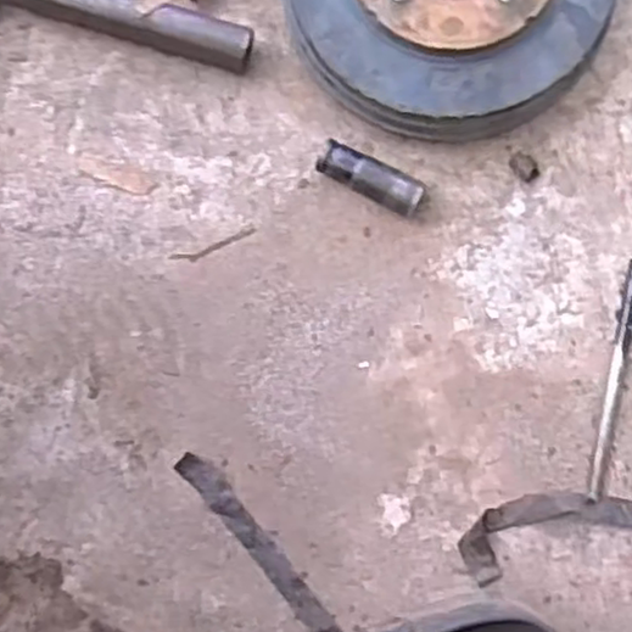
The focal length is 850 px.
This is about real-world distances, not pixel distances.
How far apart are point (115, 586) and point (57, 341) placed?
0.593 ft

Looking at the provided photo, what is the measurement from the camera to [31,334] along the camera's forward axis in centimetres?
62.4

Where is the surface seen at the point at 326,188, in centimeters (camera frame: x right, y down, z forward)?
(0.8, -9.4, 62.3)

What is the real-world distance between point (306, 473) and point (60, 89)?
338 millimetres

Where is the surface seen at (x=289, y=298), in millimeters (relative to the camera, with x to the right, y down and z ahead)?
(-20, -13, 619)

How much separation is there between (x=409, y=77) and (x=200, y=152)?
0.164m

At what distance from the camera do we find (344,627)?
0.599 metres

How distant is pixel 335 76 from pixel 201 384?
9.35 inches

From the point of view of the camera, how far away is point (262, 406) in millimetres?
617

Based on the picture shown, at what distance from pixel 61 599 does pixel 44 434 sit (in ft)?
0.390

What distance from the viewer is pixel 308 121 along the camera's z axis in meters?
0.626

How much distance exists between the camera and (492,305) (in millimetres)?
615

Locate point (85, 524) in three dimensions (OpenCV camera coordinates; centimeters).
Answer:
(-16.6, 15.0, 61.6)

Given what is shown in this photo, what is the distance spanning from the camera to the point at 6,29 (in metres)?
0.638

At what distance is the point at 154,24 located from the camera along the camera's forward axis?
1.971 feet

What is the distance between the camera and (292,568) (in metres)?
0.607

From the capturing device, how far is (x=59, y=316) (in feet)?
2.047

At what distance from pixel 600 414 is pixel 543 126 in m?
0.211
